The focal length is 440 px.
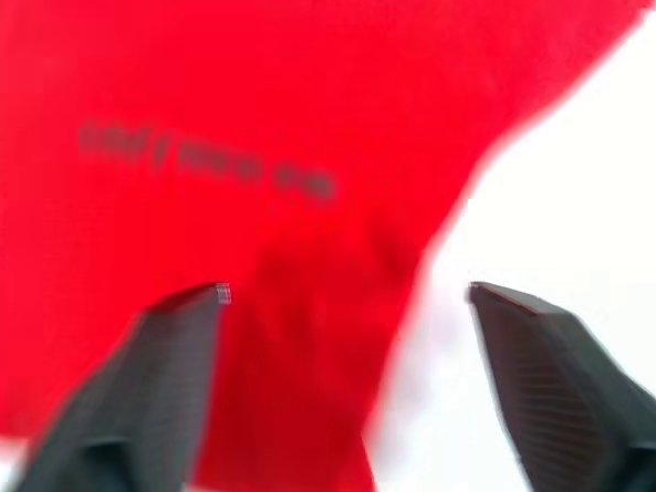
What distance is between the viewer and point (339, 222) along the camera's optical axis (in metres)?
0.122

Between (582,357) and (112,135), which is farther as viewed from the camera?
(112,135)

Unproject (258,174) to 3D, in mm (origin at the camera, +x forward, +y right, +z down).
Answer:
(123, -20, -20)

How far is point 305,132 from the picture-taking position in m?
0.125

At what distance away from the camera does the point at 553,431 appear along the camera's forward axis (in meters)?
0.069

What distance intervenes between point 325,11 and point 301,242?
7.2cm

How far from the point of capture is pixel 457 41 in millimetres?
138

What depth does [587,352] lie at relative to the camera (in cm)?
6.9

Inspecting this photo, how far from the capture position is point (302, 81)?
12.7cm

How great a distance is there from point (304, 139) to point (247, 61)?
30 mm

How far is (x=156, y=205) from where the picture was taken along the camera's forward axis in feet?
0.395

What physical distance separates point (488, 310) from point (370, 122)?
6.4 centimetres

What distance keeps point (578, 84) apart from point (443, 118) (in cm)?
4.6

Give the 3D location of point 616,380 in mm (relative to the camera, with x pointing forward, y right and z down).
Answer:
(65, 44, 20)

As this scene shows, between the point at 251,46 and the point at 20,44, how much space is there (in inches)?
3.29

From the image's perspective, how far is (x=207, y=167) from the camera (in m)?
0.123

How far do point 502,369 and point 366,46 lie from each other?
9.9cm

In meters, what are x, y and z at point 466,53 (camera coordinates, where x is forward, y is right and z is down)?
(0.138, 0.044, -0.061)

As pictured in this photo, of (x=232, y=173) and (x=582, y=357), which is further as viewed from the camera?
(x=232, y=173)

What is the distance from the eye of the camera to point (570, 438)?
6.5 cm
